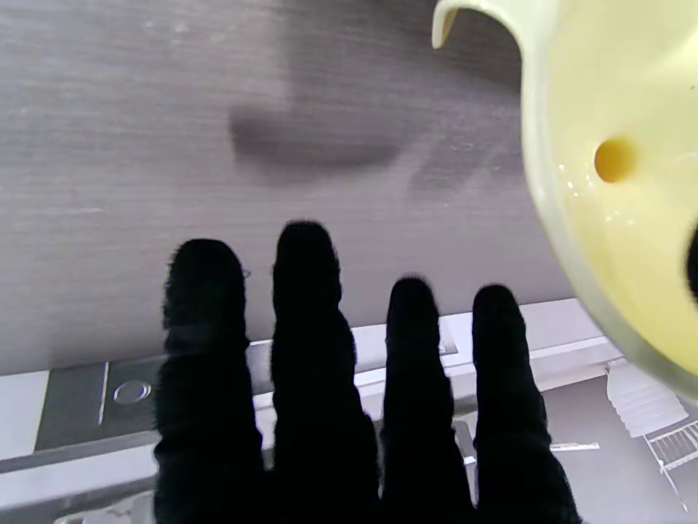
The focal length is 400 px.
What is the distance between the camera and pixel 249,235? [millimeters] It's about 188 mm away.
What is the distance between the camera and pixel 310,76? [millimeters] It's about 107 mm away.
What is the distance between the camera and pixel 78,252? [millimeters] It's about 178 mm away.
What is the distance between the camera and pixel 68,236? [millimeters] It's about 164 mm away.
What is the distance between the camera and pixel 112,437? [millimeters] It's about 341 mm away.
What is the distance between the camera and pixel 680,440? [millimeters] It's about 416 mm away.
